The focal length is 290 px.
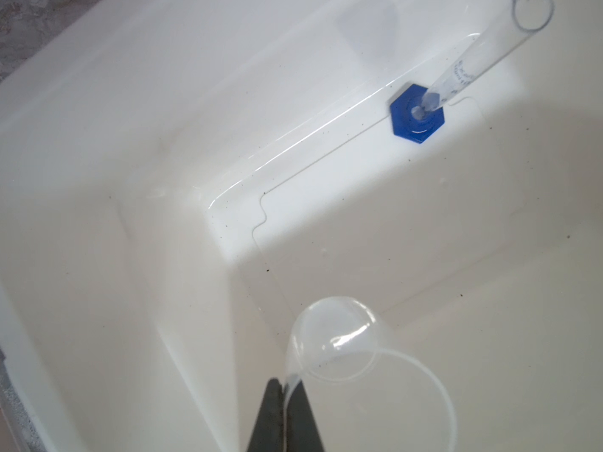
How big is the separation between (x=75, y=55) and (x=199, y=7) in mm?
42

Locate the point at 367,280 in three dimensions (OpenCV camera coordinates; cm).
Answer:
(5.7, 4.5, 25.6)

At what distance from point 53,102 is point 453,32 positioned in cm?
26.4

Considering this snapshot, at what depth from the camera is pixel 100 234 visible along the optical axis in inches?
5.46

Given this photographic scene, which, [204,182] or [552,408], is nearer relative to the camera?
[204,182]

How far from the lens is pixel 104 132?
0.119 metres

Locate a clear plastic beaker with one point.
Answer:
[335,347]

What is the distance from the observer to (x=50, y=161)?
0.111 meters

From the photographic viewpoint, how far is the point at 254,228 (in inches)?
10.08

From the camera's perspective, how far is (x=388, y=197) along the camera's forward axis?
250mm

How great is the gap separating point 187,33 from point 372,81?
168 millimetres

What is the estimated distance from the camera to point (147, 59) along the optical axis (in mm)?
100

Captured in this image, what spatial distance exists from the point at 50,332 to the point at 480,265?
0.287 metres

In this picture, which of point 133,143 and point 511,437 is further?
point 511,437

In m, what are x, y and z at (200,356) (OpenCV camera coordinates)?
(-0.060, 0.073, 0.165)

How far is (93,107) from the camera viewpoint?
104 millimetres

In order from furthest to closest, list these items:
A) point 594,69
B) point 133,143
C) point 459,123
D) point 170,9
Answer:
point 459,123 > point 594,69 > point 133,143 > point 170,9

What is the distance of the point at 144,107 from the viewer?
0.394 feet
